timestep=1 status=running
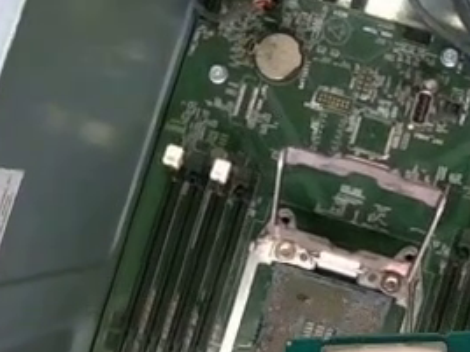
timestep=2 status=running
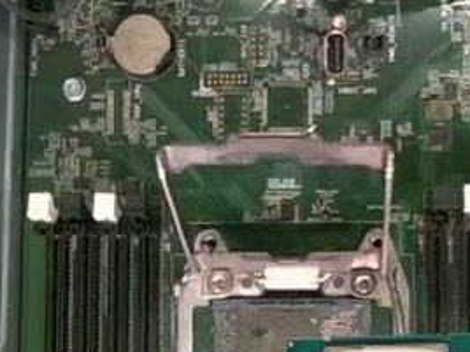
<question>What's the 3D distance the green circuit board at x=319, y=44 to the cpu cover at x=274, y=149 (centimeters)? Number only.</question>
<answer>3.9</answer>
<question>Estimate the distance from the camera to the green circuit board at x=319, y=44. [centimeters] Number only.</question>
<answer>23.3</answer>
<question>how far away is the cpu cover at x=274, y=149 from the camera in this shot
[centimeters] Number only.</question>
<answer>23.2</answer>
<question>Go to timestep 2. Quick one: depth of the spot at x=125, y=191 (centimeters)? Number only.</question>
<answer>23.9</answer>
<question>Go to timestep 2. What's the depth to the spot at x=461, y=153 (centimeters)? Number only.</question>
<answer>22.3</answer>
